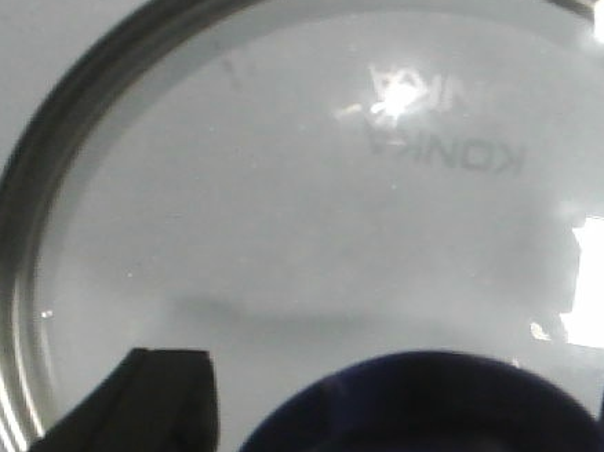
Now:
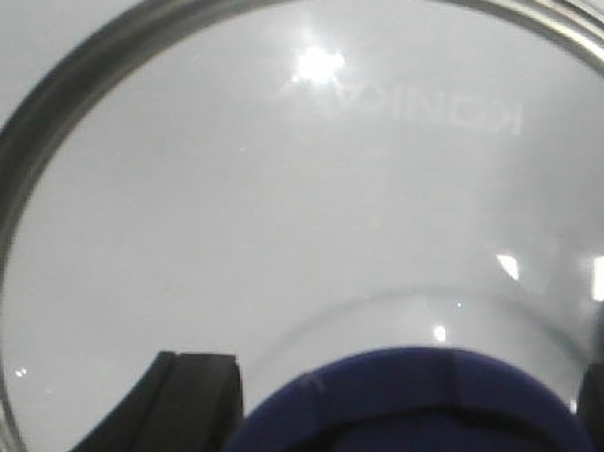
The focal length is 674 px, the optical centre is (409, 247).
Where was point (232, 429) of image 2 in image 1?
on the gripper
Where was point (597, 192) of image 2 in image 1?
out of view
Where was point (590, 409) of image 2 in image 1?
on the gripper
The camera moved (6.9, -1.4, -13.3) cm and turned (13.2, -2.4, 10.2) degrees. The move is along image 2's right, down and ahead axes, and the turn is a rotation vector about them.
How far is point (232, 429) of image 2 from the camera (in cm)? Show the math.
In image 1: it moves with the camera, so can't triangulate
Depth by eye ≈ 10.1 cm
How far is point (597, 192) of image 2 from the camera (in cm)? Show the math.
In image 1: out of view, so can't triangulate
Depth by eye ≈ 28.7 cm
